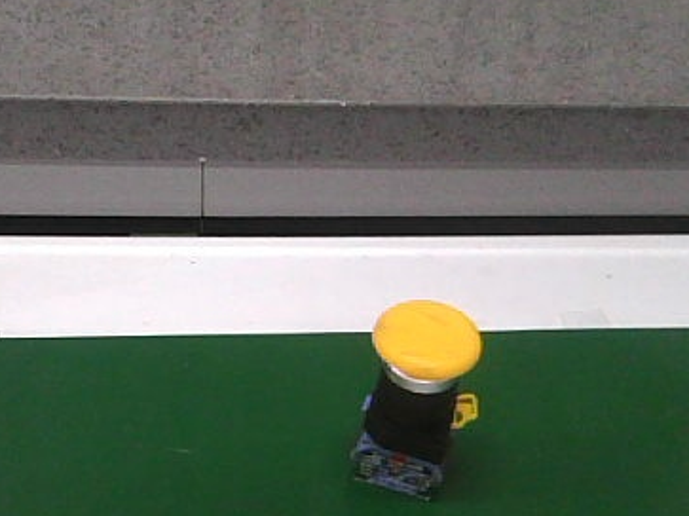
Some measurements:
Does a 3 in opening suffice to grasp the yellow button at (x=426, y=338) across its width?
yes
